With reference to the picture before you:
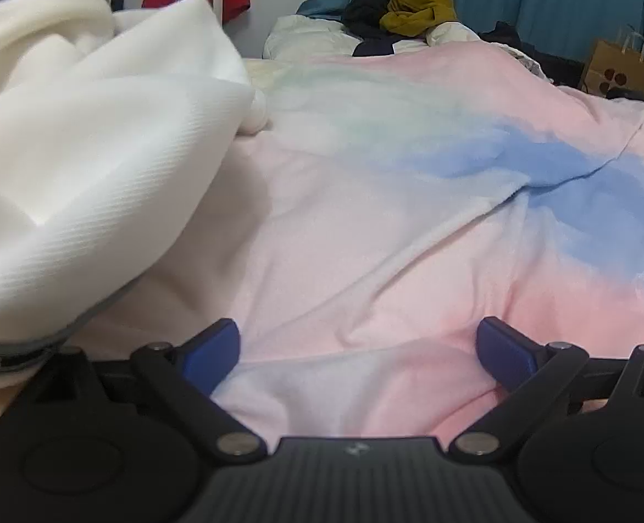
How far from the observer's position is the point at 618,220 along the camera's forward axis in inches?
9.46

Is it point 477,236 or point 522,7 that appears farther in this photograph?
point 522,7

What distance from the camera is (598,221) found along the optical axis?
0.235m

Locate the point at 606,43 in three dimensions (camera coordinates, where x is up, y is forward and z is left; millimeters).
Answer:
(814, 1097, -1062)

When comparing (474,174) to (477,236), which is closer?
(477,236)

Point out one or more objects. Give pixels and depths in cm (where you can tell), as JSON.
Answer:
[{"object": "garment", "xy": [50, 174]}, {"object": "paper bag", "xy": [618, 67], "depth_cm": 109.4}]

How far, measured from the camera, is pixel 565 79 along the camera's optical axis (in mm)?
1303

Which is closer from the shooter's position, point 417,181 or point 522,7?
point 417,181

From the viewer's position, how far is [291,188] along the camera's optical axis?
0.773 ft

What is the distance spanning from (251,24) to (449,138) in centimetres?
138.0

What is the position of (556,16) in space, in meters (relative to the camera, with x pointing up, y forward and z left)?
(0.986, 1.233, -0.937)

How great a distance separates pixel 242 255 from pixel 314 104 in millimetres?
233

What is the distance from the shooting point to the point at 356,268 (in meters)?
0.178

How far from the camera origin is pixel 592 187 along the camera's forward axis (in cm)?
27.8

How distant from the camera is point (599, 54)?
1.126 m

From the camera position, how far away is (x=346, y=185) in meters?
0.239

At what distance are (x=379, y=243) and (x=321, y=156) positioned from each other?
110 millimetres

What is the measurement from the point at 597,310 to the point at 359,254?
123 mm
